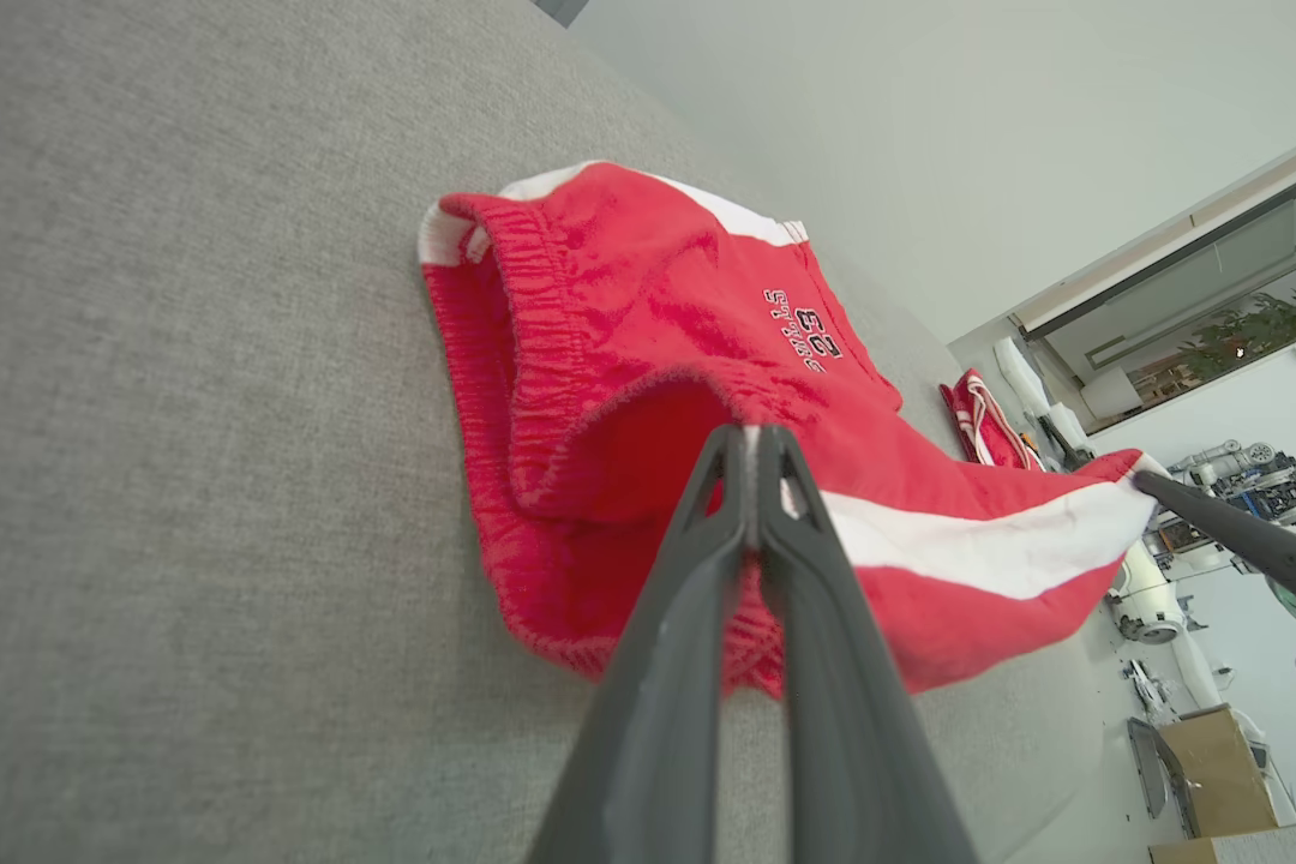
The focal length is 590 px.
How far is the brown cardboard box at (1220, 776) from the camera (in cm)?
165.9
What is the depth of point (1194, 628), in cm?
231.8
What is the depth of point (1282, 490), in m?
1.724
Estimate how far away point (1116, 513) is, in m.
0.258
